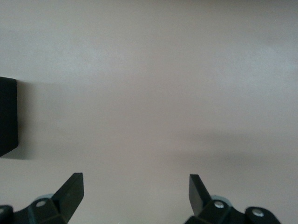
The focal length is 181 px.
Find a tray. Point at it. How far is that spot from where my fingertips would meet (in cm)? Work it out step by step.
Where the fingertips would meet: pixel (138, 178), depth ~ 16.4 cm
Tray: pixel (8, 116), depth ~ 52.0 cm
Ahead = object depth - fingertip depth = 52.0 - 16.4 = 35.6 cm
Right of the fingertips ~ -40.3 cm
Down from the fingertips ~ -4.8 cm
Distance = sqrt(ahead**2 + right**2 + down**2) = sqrt(35.6**2 + (-40.3)**2 + (-4.8)**2) = 54.0 cm
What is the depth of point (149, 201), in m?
0.603
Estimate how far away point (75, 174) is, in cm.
15.2
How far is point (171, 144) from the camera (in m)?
0.577
